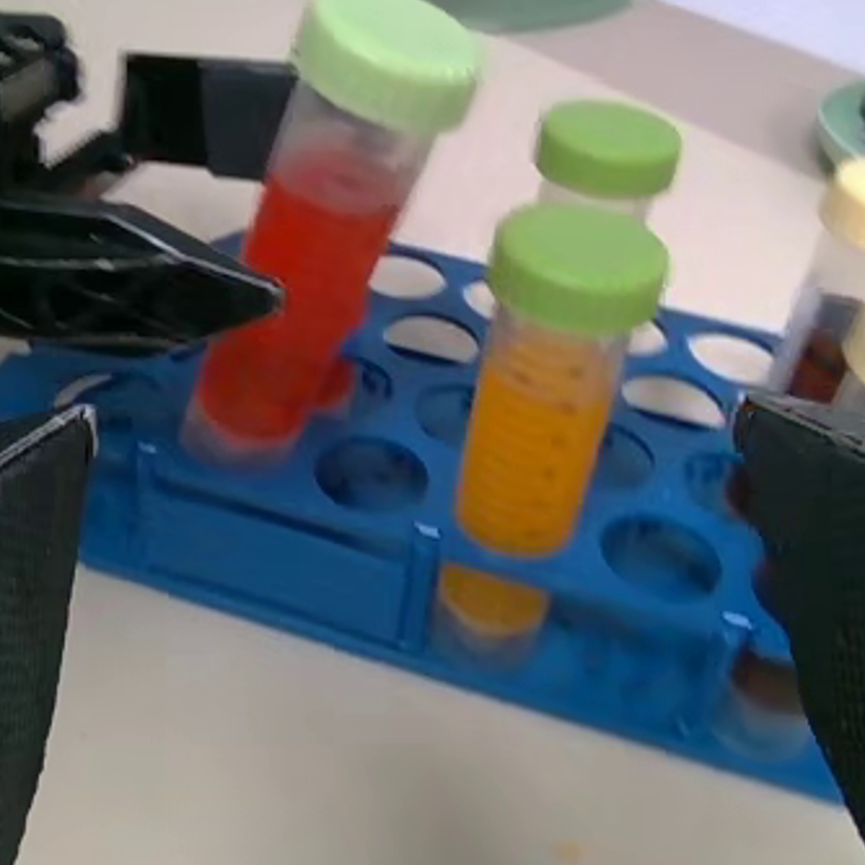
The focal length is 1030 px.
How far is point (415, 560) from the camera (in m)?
0.237
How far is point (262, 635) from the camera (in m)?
0.259
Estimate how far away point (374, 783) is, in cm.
22.8
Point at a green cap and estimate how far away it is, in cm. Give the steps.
Position in the image: (389, 58)
Edge pixels: (301, 23), (474, 92)
Apparent size = sqrt((474 - 301)^2 + (92 - 23)^2) = 186 px
Physical size ≈ 3.4 cm
Distance from the camera = focal length * physical size / apparent size = 1030 * 3.4 / 186 = 18.8 cm
